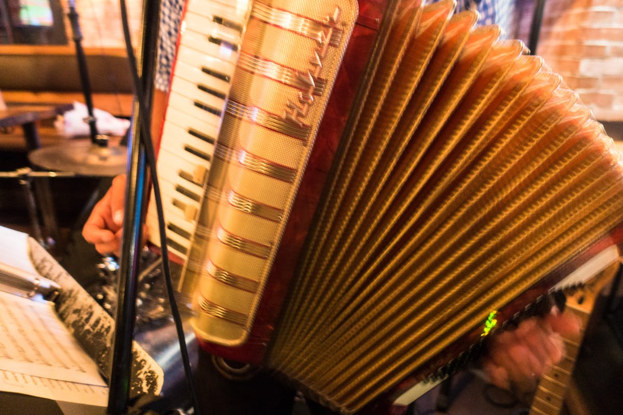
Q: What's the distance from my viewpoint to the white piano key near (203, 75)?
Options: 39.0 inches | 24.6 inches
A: 39.0 inches
